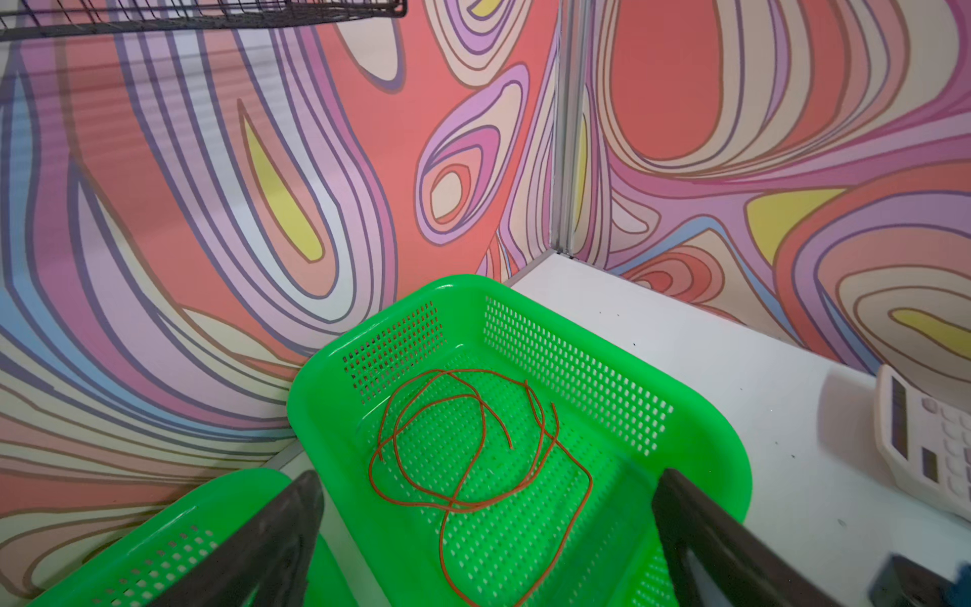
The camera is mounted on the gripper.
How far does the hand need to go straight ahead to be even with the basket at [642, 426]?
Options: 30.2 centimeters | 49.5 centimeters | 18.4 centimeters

18.4 centimeters

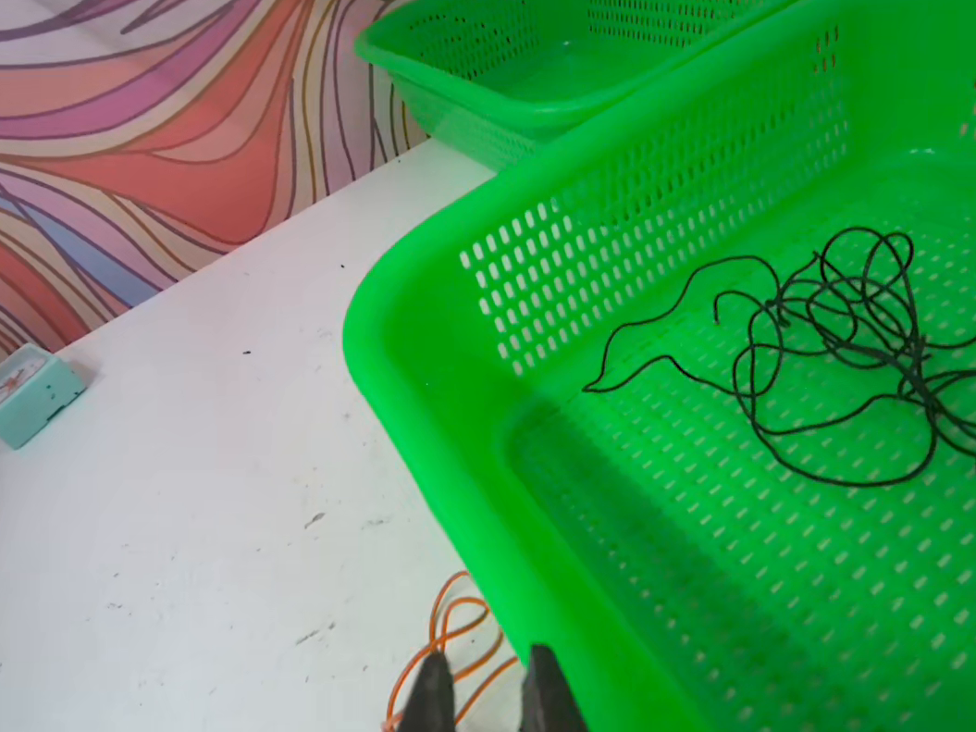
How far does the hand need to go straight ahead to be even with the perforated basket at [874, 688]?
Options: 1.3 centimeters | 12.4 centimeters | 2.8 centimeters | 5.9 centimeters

5.9 centimeters

